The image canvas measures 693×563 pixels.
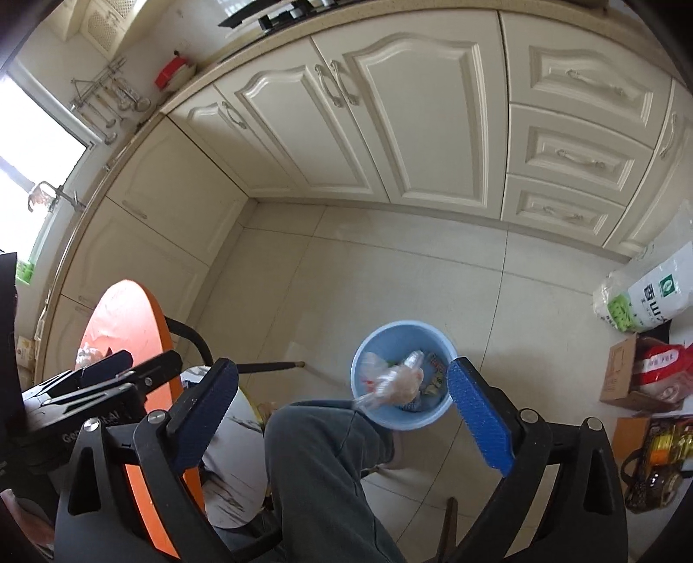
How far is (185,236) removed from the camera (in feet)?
3.43

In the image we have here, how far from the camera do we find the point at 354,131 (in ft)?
2.17

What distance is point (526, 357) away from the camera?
0.64 metres

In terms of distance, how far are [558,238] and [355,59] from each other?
818 mm

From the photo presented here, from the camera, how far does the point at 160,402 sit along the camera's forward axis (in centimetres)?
18.9

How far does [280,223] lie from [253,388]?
0.75 metres

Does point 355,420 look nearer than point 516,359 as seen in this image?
Yes

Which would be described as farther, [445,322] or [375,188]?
[375,188]

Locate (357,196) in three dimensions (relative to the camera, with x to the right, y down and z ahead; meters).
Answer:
(0.058, -0.338, 0.983)

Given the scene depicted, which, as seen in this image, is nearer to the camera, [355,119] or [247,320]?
[355,119]

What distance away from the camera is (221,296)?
1.20 metres

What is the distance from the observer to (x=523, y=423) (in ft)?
0.20

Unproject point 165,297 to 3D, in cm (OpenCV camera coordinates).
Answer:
(-79.0, 5.6, 101.8)

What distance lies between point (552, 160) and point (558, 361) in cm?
56.5

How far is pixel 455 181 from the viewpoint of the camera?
27.29 inches

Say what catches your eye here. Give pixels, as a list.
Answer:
- white sack [646, 295]
- cardboard box [624, 373]

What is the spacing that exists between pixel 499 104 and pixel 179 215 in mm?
1203

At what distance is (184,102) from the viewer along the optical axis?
0.69 metres
